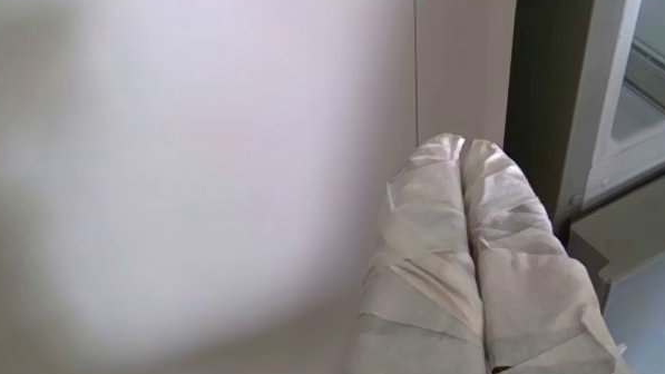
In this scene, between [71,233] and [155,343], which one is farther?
[155,343]

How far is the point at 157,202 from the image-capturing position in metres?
0.38

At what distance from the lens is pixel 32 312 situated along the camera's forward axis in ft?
1.28

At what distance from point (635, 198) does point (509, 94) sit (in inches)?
5.31

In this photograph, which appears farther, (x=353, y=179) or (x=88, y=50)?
(x=353, y=179)

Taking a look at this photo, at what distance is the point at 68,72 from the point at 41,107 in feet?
0.06

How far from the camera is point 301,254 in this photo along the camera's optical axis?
459 mm

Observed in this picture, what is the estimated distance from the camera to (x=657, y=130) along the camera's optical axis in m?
0.53

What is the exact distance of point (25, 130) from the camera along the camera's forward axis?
0.33 metres

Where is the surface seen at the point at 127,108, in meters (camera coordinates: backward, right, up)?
(-0.340, -0.092, 0.035)

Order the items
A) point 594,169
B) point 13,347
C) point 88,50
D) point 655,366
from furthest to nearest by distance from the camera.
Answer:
point 655,366 > point 594,169 > point 13,347 > point 88,50

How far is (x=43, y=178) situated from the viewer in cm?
34.3

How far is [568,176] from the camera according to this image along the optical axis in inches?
20.14

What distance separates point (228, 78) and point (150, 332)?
172 millimetres

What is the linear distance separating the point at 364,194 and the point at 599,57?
0.552 feet

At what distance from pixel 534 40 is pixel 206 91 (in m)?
0.22

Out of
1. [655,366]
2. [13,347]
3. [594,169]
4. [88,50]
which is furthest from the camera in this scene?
[655,366]

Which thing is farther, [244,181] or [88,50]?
[244,181]

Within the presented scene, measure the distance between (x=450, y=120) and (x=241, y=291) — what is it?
0.539 ft

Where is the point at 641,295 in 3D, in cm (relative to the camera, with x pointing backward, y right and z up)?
(-52.6, 22.7, -8.0)

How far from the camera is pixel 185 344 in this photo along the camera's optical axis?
18.23 inches

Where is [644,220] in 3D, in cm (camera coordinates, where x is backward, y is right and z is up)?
(-52.5, 22.8, -2.5)

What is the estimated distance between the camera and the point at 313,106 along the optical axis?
389 mm
